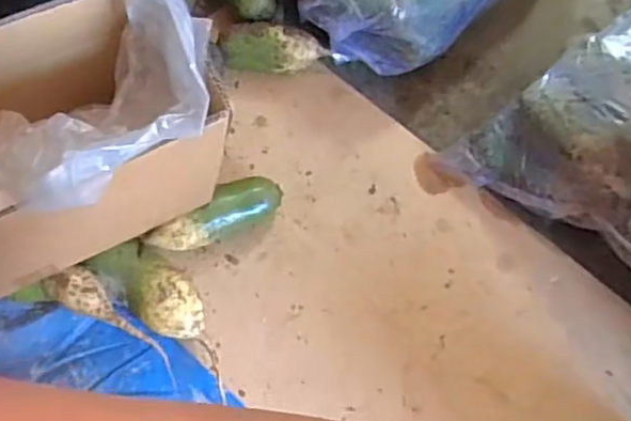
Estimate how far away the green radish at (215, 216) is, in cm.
76.7
